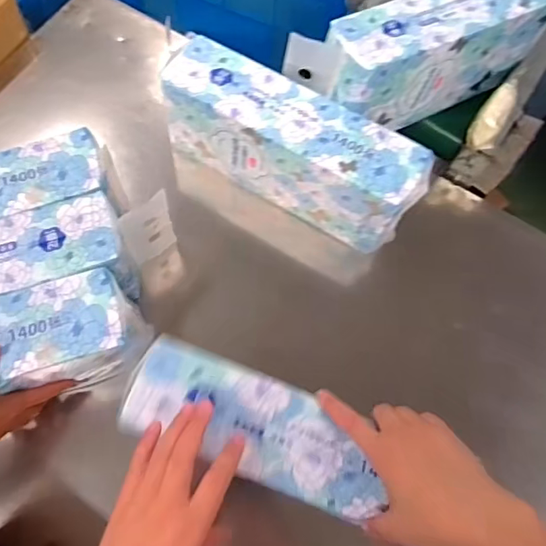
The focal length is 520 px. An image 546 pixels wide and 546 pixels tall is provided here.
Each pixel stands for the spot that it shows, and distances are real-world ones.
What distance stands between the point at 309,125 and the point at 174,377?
0.332 m

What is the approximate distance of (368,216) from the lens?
0.644 meters

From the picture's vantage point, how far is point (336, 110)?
0.632 metres

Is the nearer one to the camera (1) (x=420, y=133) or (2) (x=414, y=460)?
(2) (x=414, y=460)

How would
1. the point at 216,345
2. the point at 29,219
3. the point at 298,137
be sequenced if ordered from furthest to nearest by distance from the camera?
the point at 216,345
the point at 298,137
the point at 29,219

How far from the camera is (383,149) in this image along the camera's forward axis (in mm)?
617

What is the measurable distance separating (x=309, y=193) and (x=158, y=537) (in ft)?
1.396

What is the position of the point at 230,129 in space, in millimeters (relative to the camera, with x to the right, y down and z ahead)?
(-54, -182, 641)

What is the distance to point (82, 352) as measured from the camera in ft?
1.707

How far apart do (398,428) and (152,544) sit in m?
0.229

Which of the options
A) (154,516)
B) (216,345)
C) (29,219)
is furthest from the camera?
(216,345)

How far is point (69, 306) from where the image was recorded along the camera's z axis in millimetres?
528

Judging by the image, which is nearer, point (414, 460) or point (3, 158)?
point (414, 460)

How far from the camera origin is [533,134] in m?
0.771

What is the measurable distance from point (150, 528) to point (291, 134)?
42.8 cm

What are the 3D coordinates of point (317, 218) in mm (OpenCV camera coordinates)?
(60, -77, 724)

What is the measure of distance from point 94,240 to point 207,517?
0.977 ft

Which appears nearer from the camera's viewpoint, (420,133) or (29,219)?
(29,219)

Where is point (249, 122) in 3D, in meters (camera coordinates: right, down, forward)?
(-0.029, -0.183, 0.617)

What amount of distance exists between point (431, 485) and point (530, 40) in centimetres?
62.1

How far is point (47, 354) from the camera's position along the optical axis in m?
0.513

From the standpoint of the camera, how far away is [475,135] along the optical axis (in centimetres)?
72.2

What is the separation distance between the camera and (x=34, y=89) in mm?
837
